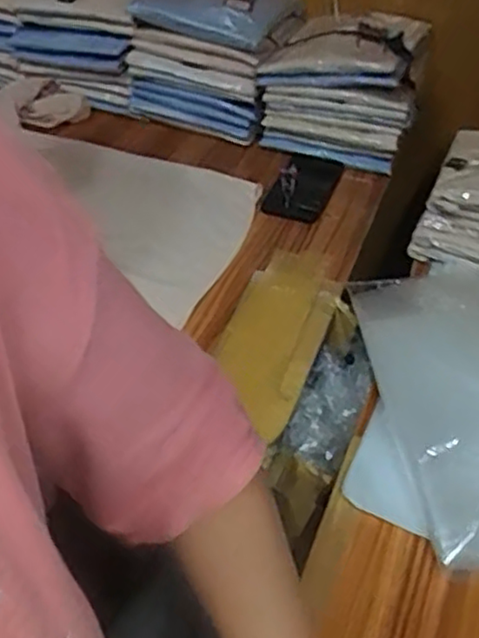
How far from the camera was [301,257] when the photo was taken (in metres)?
0.880

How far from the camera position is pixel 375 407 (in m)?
0.653

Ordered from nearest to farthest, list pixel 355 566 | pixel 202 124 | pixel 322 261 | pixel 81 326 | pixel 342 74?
pixel 81 326 < pixel 355 566 < pixel 322 261 < pixel 342 74 < pixel 202 124

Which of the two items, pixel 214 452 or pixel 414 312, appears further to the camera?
pixel 414 312

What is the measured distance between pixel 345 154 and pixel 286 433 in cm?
52.7

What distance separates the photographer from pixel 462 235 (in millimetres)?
843

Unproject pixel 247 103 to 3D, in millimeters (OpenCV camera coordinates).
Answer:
(12, -337, 1064)

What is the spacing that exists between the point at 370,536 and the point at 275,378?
0.188 metres

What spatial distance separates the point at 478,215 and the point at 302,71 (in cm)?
37.3

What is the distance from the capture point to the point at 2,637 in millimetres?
202

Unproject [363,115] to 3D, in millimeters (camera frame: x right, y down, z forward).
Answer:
(185, -303, 1011)

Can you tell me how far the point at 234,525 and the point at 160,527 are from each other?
4.2 centimetres

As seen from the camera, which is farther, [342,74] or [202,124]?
[202,124]

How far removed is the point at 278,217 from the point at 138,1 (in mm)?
416

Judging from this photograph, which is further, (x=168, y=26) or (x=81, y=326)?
(x=168, y=26)

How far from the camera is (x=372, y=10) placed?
113.4 centimetres

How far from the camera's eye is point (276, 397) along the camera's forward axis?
0.691 m

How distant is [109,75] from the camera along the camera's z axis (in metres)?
1.126

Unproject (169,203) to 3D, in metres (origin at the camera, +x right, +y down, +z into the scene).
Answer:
(-0.108, -0.178, 1.052)

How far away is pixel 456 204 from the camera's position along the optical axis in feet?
2.682

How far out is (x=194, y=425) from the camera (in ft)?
1.255

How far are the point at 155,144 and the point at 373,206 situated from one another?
396mm

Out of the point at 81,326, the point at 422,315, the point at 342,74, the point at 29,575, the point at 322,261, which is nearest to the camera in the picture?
the point at 29,575
